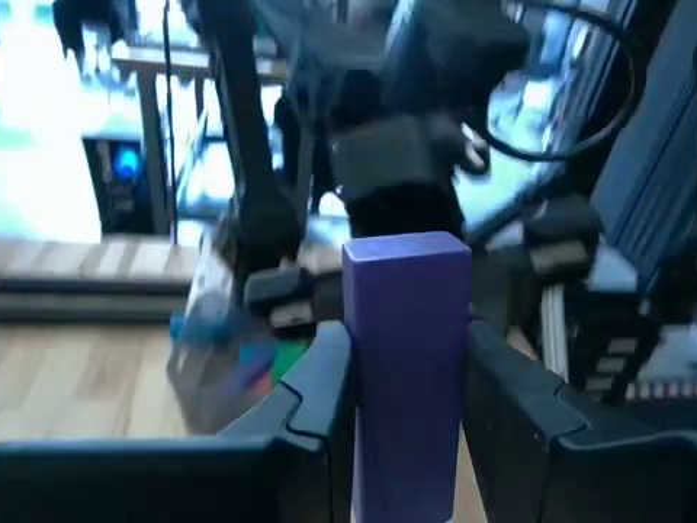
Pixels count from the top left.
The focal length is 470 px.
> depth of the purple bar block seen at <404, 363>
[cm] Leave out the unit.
9.9
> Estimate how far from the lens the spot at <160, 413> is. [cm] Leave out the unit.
47.8
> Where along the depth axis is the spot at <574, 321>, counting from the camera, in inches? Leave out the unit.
25.5
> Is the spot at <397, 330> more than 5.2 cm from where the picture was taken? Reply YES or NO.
YES
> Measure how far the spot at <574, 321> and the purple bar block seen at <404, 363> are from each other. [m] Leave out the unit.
0.630
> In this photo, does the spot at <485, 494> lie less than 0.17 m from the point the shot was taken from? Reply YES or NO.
YES
